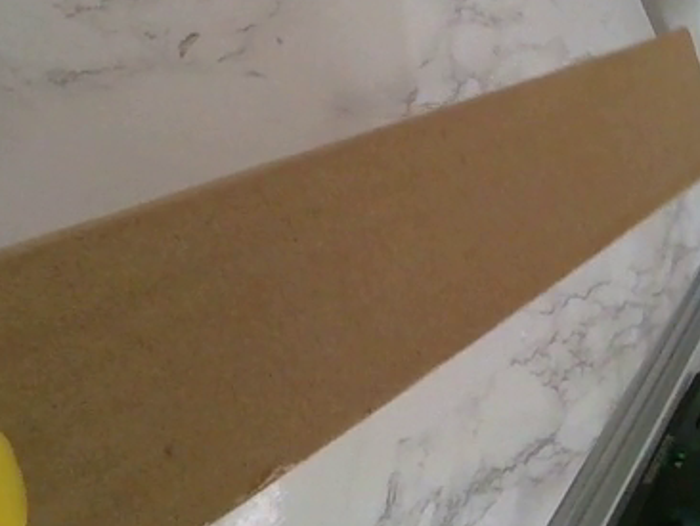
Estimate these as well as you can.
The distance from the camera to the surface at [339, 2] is three hundred seventy-five millimetres.
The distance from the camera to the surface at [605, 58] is two hundred five millimetres.
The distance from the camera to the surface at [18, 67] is two hundred sixty-nine millimetres.
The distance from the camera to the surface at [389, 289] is one hundred forty-two millimetres.
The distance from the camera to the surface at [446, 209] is one hundred fifty-five millimetres.
